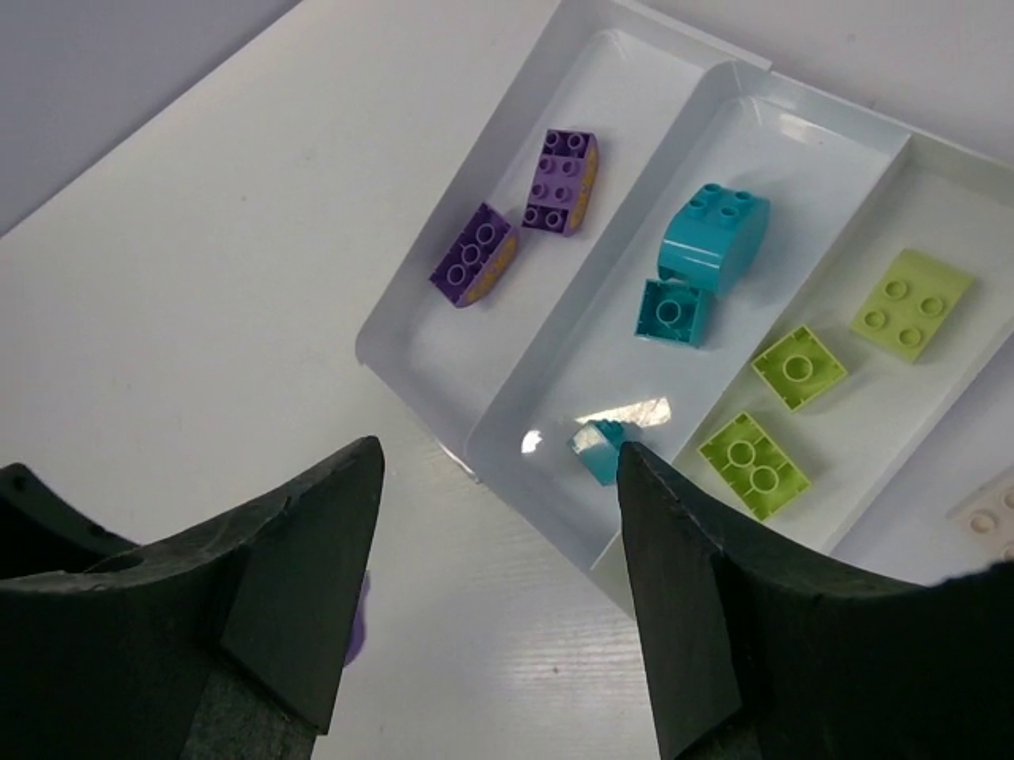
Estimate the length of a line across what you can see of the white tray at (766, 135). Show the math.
Real size ≈ 29.1 cm
Opposite edges: (462, 168), (915, 447)
Size in the image = sqrt((915 - 462)^2 + (447 - 168)^2) = 532 px
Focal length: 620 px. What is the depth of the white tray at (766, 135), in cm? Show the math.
Depth = focal length * real size / size in the image = 620 * 29.1 / 532 = 33.9 cm
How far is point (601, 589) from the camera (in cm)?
32.3
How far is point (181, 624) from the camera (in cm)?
6.4
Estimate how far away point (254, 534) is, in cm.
8.7
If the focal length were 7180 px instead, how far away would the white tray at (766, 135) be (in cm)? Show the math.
Depth = focal length * real size / size in the image = 7180 * 29.1 / 532 = 392.7 cm
